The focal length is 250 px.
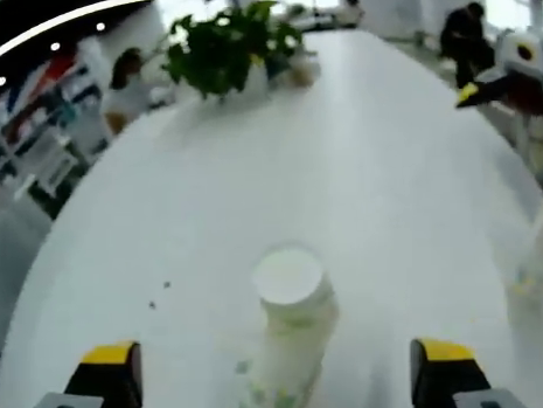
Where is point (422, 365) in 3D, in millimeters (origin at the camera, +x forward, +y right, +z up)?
(69, 60, -61)

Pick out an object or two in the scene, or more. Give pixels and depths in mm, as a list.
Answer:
- green-printed cup (284, 343): 160 mm
- potted plant (221, 50): 482 mm

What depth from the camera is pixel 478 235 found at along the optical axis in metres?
0.225

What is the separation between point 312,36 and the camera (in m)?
1.376

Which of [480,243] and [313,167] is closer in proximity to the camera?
[480,243]

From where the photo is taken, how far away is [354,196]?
317 millimetres

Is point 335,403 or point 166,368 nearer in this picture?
point 335,403

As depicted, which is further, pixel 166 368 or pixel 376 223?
pixel 376 223

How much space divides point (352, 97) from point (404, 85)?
0.177 meters

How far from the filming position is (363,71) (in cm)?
66.3

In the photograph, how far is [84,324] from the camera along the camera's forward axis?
0.278 metres

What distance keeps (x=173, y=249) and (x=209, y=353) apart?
6.58 inches

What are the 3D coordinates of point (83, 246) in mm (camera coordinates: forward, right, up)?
(422, -410, -76)

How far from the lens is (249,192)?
376 millimetres

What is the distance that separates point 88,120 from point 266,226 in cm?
227.3

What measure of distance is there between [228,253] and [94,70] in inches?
238.69

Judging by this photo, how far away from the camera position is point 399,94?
511mm

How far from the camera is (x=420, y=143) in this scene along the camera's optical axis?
36.5 centimetres
